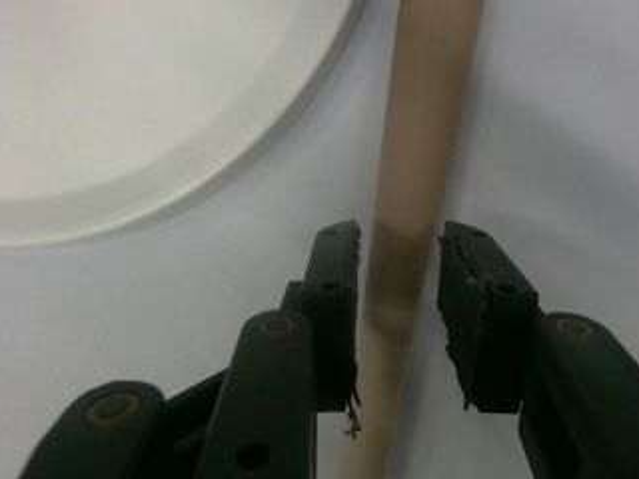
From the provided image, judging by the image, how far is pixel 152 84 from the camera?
120 mm

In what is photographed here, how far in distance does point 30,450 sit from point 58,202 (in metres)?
0.079

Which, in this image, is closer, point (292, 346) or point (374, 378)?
point (292, 346)

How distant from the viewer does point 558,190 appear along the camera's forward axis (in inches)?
4.76

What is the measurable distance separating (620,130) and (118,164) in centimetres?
14.1

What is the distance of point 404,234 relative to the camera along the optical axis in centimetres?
9.1

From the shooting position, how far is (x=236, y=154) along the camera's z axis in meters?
0.116

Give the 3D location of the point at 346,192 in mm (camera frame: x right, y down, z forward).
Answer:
(8, -14, 126)

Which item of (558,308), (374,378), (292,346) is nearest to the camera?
(292,346)

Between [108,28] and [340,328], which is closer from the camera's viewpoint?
[340,328]

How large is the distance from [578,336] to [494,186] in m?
0.067

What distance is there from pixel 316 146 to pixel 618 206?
90mm

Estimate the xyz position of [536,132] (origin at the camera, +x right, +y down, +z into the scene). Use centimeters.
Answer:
(6.3, -3.1, 12.0)

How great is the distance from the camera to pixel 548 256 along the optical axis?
12.3 centimetres

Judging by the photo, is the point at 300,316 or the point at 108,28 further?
the point at 108,28

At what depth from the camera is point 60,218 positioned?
123 millimetres

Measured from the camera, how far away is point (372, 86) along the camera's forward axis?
12.3 cm

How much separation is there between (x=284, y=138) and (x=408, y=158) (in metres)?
0.049

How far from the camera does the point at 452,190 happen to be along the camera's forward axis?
0.124 meters

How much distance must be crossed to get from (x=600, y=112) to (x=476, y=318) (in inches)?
3.38

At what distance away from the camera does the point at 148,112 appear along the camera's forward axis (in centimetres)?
12.0

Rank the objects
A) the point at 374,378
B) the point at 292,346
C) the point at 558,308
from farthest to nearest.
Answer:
1. the point at 558,308
2. the point at 374,378
3. the point at 292,346

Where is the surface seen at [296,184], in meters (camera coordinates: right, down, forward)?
(-0.006, -0.016, 0.127)
